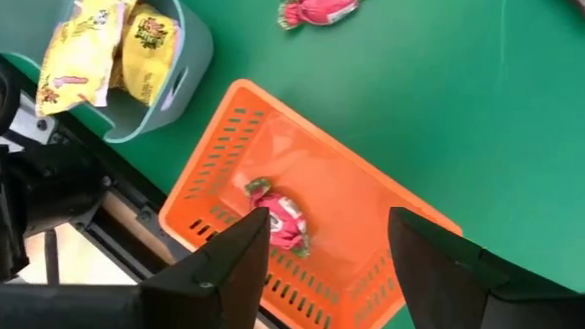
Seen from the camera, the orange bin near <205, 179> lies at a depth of 233 mm.
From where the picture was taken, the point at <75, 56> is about 220 mm away.
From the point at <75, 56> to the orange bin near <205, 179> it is 123 mm.
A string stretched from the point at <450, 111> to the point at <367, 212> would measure 90 mm.
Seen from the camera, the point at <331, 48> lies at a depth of 226 mm.
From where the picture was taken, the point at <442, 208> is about 229 mm away.
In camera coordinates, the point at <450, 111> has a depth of 216 mm.
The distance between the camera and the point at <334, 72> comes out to 228 mm.
